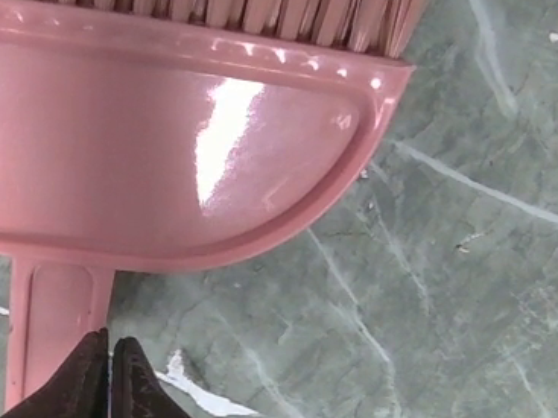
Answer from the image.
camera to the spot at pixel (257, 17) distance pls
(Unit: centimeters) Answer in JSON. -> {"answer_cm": 12.4}
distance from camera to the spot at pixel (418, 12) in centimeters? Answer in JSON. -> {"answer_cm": 13.2}
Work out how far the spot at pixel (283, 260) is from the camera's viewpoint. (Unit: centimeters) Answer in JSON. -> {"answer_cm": 15.8}
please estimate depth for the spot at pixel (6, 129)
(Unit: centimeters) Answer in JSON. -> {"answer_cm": 12.2}
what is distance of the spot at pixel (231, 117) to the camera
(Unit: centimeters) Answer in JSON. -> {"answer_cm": 13.1}
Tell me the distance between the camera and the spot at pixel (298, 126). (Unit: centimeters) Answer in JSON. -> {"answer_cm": 13.5}
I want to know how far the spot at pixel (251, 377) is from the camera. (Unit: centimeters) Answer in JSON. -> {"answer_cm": 17.3}
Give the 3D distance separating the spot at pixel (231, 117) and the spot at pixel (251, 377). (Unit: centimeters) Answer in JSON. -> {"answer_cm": 7.5}
